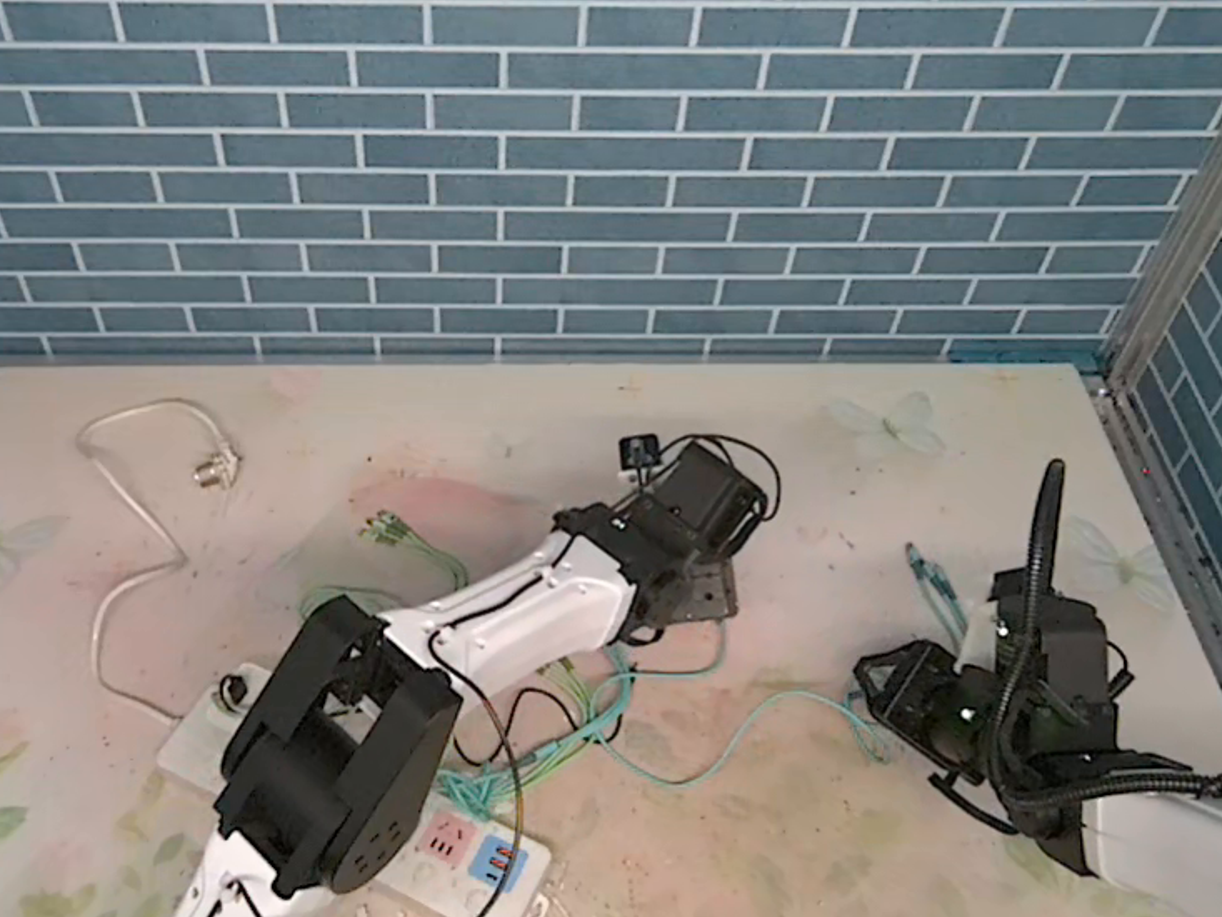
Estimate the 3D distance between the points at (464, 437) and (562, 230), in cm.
21.6
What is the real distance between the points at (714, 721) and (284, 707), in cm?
46.2
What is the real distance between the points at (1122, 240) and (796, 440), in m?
0.358
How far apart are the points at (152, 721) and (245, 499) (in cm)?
24.0
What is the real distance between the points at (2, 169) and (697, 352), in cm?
69.3
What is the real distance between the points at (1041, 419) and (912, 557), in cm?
25.8
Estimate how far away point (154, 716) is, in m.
0.974
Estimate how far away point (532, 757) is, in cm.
95.4
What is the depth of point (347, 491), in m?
1.133
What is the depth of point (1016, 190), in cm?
112.0
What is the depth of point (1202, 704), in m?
1.010
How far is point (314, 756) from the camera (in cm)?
63.3
